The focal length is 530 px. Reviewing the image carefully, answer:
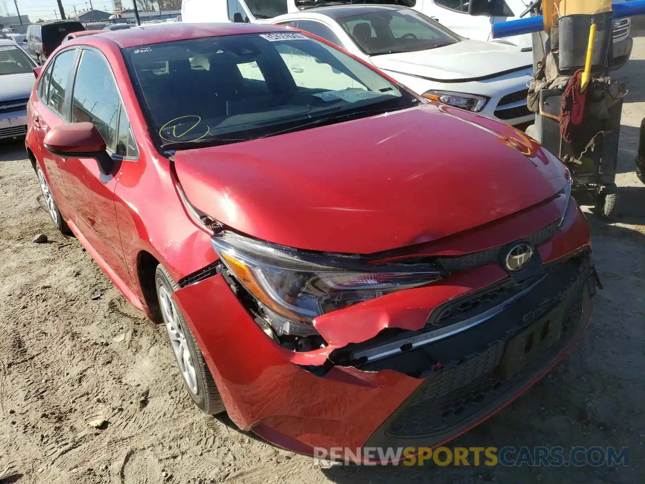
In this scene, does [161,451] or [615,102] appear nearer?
[161,451]

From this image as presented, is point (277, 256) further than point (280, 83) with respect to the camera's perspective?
No

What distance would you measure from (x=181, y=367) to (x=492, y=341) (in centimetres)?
139

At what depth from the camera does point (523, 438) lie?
2164 mm

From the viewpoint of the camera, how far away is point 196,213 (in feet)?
6.52

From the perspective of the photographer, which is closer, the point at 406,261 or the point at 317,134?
the point at 406,261

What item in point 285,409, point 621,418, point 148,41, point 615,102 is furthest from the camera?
point 615,102

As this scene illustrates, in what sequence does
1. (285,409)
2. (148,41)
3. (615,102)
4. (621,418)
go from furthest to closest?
(615,102), (148,41), (621,418), (285,409)

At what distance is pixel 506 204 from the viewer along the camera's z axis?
6.18 ft

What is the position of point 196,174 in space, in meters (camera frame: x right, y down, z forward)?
(-0.50, -0.26, 2.09)

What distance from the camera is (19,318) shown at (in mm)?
3393

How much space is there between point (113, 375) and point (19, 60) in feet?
29.2

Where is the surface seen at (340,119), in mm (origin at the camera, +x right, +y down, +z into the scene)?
(90, -611, 2652)

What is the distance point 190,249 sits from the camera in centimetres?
194

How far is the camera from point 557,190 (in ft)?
6.88

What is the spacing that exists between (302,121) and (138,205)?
89 cm

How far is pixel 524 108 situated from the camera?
5.20m

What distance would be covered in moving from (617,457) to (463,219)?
115cm

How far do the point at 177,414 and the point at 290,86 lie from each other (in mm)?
1905

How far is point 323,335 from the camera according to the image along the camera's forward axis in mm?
1638

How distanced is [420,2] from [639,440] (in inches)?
308

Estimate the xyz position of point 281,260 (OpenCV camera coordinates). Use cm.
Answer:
(-13, 6, 172)

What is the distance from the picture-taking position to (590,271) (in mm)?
2225
